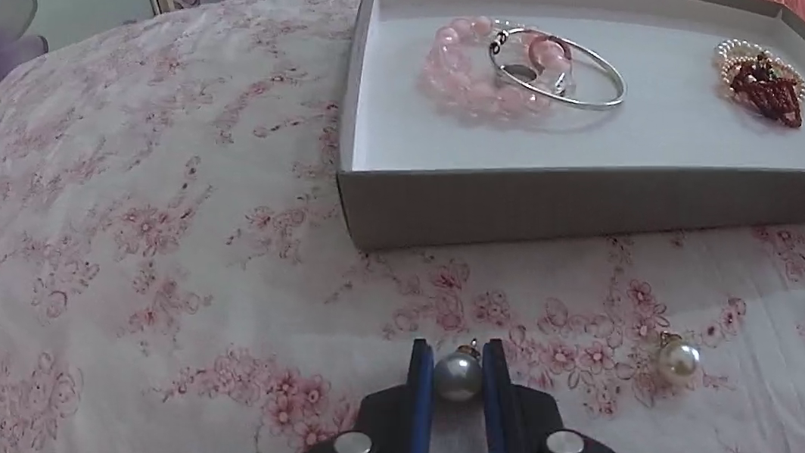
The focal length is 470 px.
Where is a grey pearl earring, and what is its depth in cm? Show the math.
Pixel: (458, 376)
Endpoints: (458, 346), (458, 401)
Size in the image = 401 - 346 = 55 px
True size ≈ 1.5 cm
Depth = focal length × true size / size in the image = 470 × 1.5 / 55 = 12.8 cm
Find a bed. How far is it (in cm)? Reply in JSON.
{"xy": [82, 279], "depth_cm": 14.2}
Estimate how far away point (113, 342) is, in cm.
12.7
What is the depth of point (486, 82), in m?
0.208
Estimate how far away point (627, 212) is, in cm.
14.9
